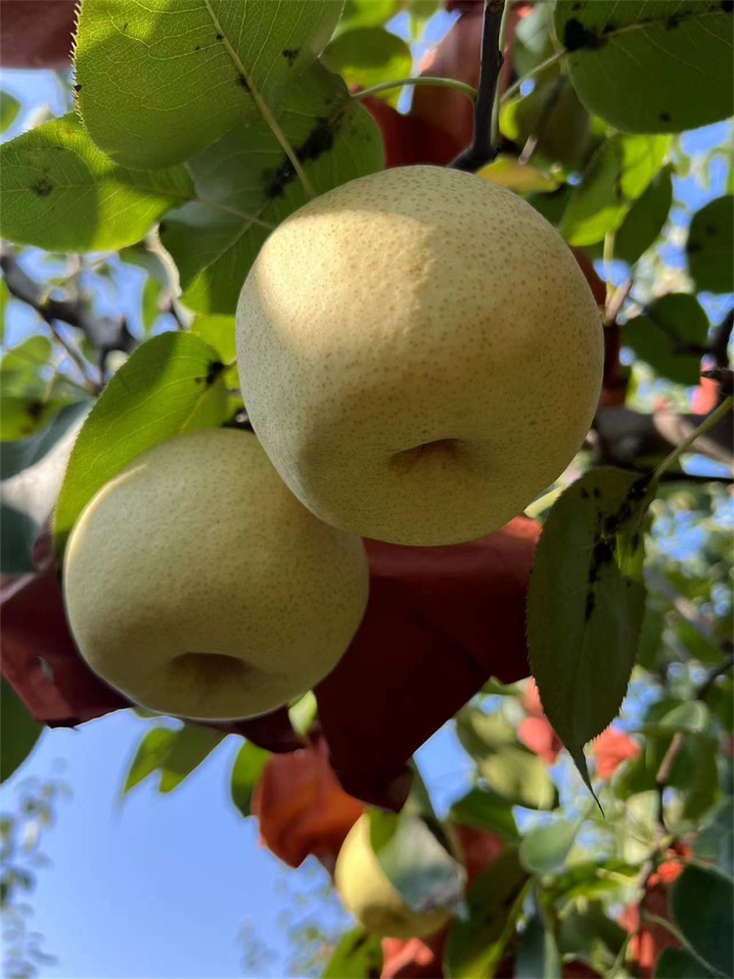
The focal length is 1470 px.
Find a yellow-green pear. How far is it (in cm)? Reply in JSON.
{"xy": [419, 354], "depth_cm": 31.6}
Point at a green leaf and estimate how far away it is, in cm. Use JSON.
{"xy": [589, 603], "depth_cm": 39.4}
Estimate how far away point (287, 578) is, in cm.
38.6
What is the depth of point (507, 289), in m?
0.321
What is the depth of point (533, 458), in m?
0.342
